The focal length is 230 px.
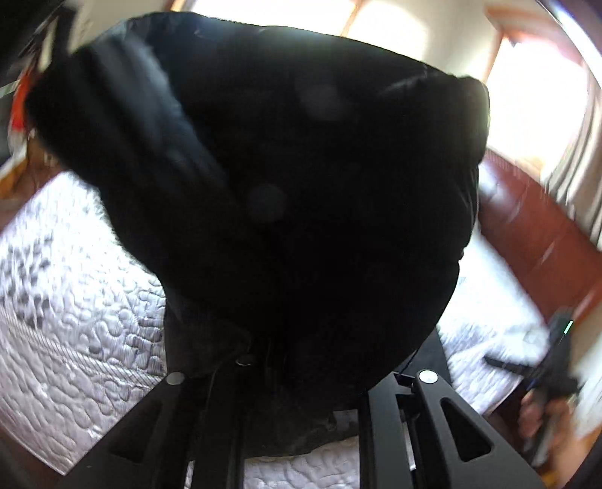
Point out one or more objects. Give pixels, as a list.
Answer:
- pants (282,187)

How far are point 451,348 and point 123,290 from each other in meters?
0.579

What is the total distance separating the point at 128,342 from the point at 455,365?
54.2 cm

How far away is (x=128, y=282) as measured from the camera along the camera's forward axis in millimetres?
248

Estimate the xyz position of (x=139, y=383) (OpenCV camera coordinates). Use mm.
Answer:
(-170, 134, 170)

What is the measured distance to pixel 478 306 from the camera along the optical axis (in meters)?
0.518

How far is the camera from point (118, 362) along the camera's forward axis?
0.171 meters

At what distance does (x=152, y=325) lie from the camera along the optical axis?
0.223 metres

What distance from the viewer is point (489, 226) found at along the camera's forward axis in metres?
1.120

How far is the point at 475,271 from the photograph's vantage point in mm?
697

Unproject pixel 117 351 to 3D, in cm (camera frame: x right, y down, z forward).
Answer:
(-20.4, 10.6, 17.8)

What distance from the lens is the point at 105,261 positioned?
25.0 cm

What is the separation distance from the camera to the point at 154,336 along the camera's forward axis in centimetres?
21.5
